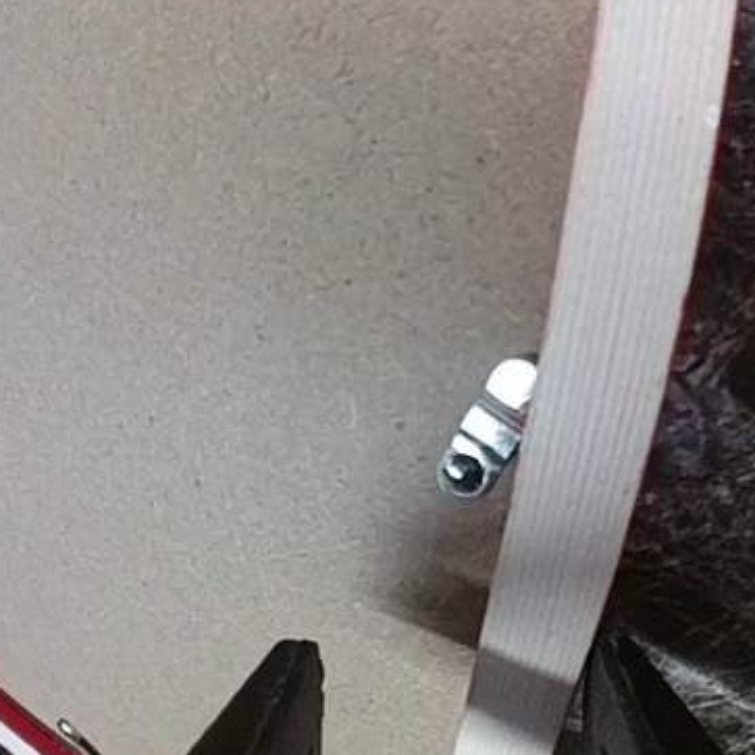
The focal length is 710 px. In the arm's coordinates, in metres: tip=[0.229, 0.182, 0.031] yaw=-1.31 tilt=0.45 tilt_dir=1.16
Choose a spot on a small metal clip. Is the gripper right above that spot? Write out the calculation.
Small metal clip: at (485, 444)
Spot straight below the gripper: (469, 649)
Offset right in the picture ≈ 0.000 m
Offset up in the picture ≈ 0.032 m
Picture right, in the arm's axes = (cos(yaw), sin(yaw)) = (cos(-1.31), sin(-1.31)) = (0.258, -0.966)
Picture up, in the arm's axes = (-sin(yaw), cos(yaw)) = (0.966, 0.258)
Move = offset right · picture right + offset up · picture up = 0.000 · (0.258, -0.966) + 0.032 · (0.966, 0.258) = (0.031, 0.008) m
Target = tip + move = (0.229, 0.182) + (0.031, 0.008) = (0.260, 0.190) m
Distance to move = √(0.031² + 0.008²) = 0.032 m
Lined up (within 0.02 m)? 0.032 ≥ 0.02, so no
